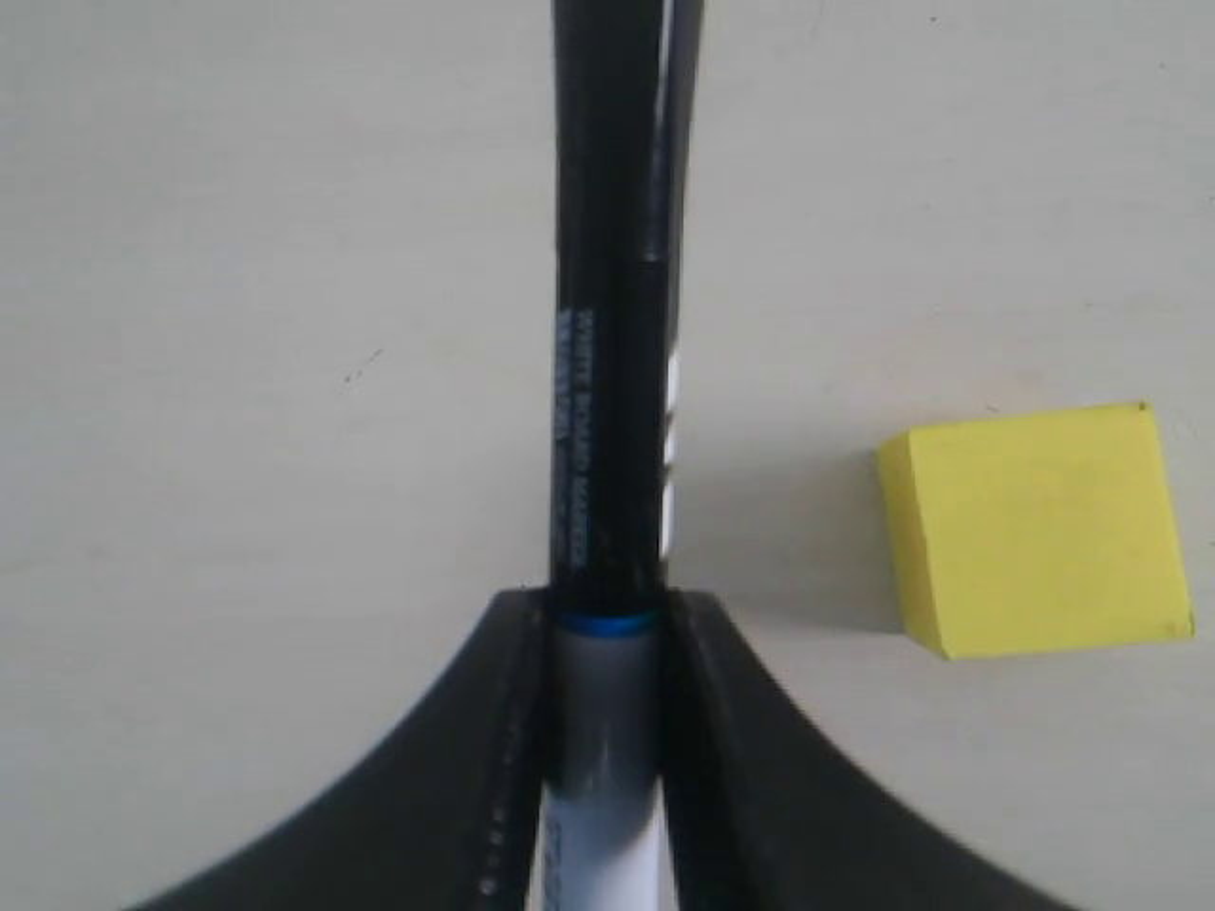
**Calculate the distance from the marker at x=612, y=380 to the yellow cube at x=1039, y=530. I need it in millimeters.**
186 mm.

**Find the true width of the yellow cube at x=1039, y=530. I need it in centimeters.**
7.6 cm.

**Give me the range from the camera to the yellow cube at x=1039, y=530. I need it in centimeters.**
24.5 cm.

